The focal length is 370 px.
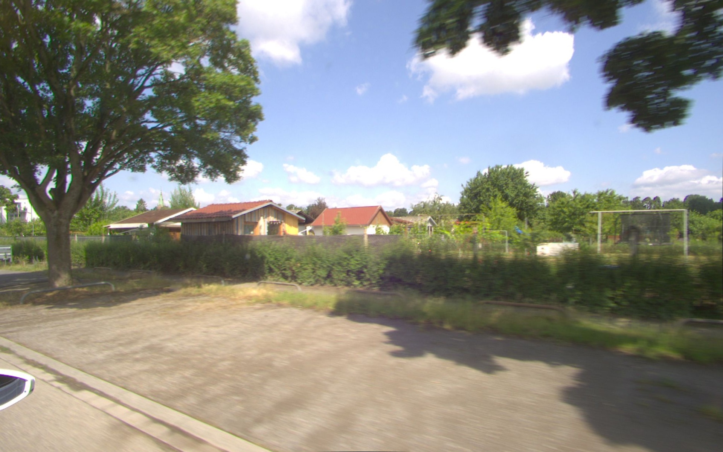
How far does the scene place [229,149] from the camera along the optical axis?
12603 mm

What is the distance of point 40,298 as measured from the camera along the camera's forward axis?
8655 mm

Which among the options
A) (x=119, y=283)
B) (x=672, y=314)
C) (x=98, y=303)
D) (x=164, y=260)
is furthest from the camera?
(x=164, y=260)

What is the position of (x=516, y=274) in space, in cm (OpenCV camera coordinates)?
(332, 85, 795)

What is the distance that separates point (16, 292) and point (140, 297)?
147 inches

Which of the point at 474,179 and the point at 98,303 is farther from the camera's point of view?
the point at 474,179

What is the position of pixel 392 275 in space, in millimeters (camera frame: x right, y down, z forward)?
(786, 1046, 9514)

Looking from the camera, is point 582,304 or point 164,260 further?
point 164,260

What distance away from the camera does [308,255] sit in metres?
11.2

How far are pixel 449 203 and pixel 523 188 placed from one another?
13.8 metres

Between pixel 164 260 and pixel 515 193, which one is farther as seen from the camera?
pixel 515 193

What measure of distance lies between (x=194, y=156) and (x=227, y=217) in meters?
4.59

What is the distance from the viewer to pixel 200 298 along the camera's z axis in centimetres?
877

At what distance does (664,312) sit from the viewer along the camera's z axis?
6.66m

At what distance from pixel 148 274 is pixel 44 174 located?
4897 millimetres

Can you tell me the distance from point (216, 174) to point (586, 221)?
104 ft

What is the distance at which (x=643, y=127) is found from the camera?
535 centimetres

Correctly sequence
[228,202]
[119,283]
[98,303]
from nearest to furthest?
[98,303] → [119,283] → [228,202]

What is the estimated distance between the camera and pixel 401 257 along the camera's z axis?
9.48 metres

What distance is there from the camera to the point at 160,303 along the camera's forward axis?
26.5 ft

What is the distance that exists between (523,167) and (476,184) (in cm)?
573

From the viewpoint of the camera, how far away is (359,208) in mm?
27021

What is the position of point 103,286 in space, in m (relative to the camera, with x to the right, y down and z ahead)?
(-7.22, 1.44, 10.32)
